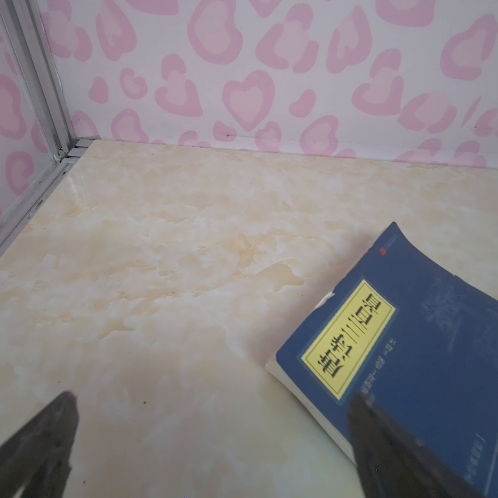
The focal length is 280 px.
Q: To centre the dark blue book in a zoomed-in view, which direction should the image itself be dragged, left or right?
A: left
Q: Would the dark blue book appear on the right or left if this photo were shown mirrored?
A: left
